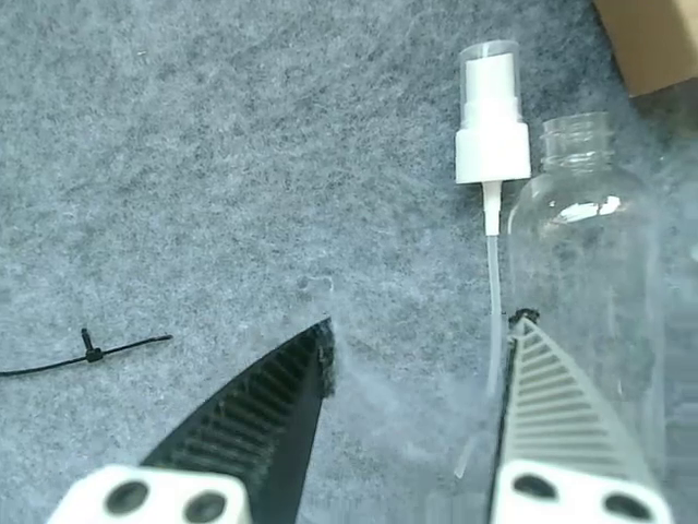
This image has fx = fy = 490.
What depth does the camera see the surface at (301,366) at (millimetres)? Around 115 mm
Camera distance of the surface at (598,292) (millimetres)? Around 170 mm
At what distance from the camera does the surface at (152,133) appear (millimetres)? Around 180 mm
